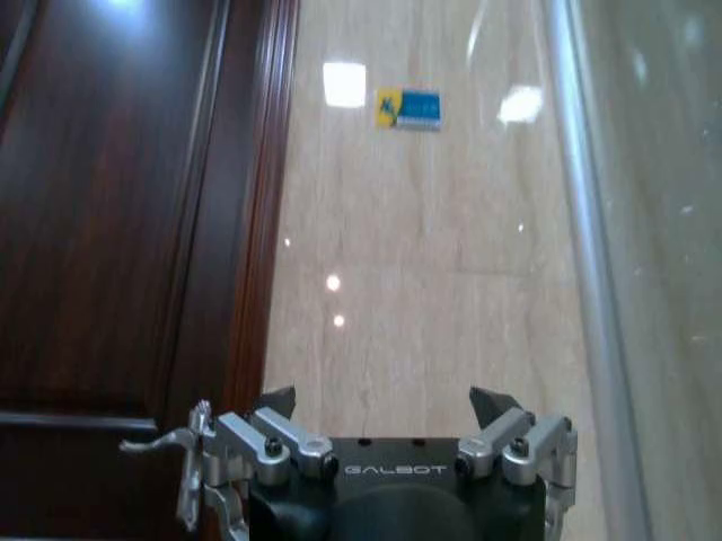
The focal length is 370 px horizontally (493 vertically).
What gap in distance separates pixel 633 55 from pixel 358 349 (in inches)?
27.23

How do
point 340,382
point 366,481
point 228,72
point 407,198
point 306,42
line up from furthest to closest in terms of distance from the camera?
point 228,72, point 306,42, point 407,198, point 340,382, point 366,481

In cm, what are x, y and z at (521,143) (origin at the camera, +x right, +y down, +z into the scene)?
(28.9, -18.3, 67.0)

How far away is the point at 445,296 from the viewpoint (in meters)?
0.583

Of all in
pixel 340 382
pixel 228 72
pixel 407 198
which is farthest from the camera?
pixel 228 72

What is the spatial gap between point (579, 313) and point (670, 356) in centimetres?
13.5

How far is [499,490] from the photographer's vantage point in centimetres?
12.0

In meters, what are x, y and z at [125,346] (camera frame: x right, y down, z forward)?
(-0.418, 0.092, 0.636)

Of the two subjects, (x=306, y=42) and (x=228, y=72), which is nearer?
(x=306, y=42)

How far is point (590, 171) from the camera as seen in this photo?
2.049 ft

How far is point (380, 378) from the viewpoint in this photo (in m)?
0.544

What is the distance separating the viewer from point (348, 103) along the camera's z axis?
2.230 feet

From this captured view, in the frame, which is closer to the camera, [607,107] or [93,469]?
[93,469]

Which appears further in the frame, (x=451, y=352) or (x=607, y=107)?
(x=607, y=107)

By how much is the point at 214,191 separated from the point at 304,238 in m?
0.243

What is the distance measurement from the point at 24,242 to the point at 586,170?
3.359 ft

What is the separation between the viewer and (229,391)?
0.518 meters

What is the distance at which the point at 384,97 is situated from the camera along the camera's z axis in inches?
26.98

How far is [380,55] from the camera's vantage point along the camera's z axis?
710mm

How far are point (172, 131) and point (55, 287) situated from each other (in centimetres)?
30.6

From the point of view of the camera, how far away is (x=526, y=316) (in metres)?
0.579

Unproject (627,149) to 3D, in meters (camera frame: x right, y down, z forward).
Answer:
(0.472, -0.171, 0.650)

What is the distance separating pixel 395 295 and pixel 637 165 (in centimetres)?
47.3
